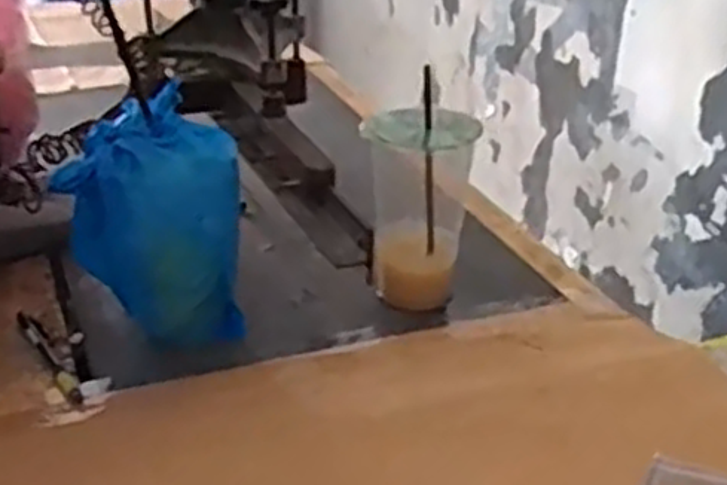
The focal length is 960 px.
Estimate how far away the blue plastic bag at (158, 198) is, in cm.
73.2
